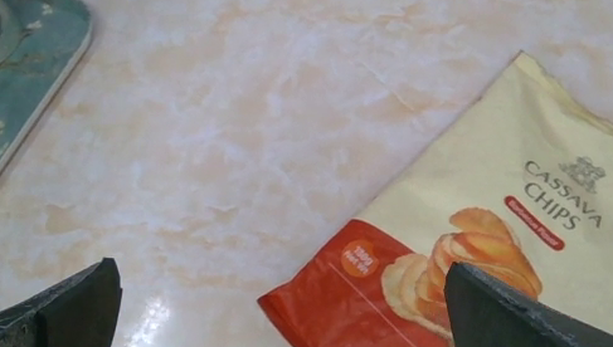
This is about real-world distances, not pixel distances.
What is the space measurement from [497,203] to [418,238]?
0.199 ft

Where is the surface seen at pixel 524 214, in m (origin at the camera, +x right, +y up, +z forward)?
(0.151, -0.029, 0.379)

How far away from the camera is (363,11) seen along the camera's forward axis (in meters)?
0.51

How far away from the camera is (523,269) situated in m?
0.36

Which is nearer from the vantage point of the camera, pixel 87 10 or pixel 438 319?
pixel 438 319

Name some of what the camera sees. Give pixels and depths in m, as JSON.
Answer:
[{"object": "tabletop", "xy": [267, 44], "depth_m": 0.510}, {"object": "chip bag", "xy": [519, 247], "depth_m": 0.370}]

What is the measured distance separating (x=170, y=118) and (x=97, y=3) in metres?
0.17

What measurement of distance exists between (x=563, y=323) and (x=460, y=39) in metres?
0.42

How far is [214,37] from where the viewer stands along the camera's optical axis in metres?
0.52

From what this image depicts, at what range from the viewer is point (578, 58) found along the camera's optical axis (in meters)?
0.46

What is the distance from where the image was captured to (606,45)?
45.5cm

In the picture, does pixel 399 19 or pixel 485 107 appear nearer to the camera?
pixel 485 107

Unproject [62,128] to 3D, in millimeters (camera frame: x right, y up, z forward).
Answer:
(-230, 42, 509)

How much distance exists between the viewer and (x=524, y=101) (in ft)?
1.41

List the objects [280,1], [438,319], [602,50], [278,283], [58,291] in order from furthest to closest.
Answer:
[280,1]
[602,50]
[278,283]
[438,319]
[58,291]

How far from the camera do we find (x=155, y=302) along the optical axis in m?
0.42

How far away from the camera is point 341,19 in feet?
1.67

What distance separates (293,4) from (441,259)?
285mm
